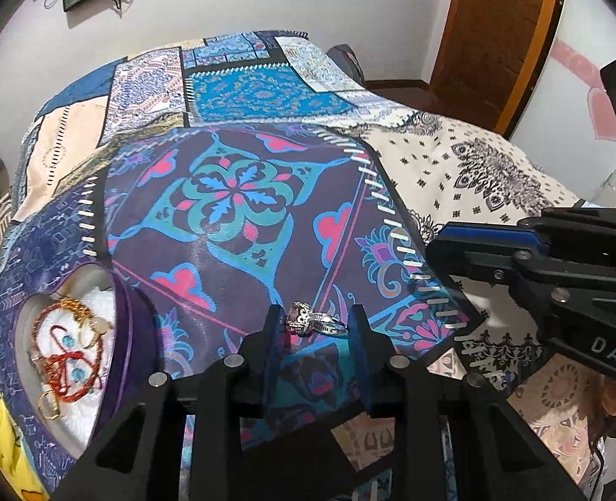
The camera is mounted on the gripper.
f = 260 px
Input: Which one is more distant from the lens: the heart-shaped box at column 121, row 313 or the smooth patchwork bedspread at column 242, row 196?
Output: The smooth patchwork bedspread is more distant.
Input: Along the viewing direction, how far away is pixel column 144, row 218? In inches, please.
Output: Roughly 5.3 inches.
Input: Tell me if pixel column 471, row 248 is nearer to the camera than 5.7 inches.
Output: yes
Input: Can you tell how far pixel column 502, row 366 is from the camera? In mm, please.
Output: Its depth is about 103 millimetres.
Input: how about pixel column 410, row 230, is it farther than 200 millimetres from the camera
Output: no
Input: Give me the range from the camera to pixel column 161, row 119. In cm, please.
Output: About 29.8 centimetres from the camera.
